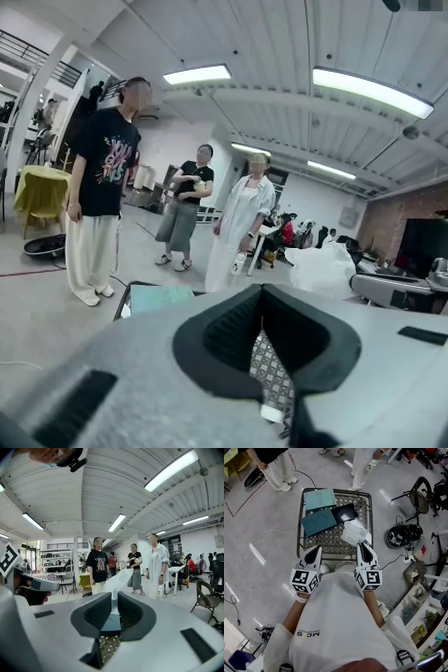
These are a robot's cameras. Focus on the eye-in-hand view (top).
(1) depth check: the point at (335, 250) beyond the point at (264, 191)? Yes or no?
Solution: no
(2) depth check: the point at (325, 132) beyond the point at (378, 123)? Yes or no?
Solution: yes
(3) depth check: the point at (266, 107) beyond the point at (177, 235)? Yes or no?
Solution: yes
(4) Camera-to-point at (173, 207) range?
Solution: That's 186 cm.
(5) Next, the distance between the point at (335, 250) and the point at (177, 235).
Solution: My estimate is 179 cm.
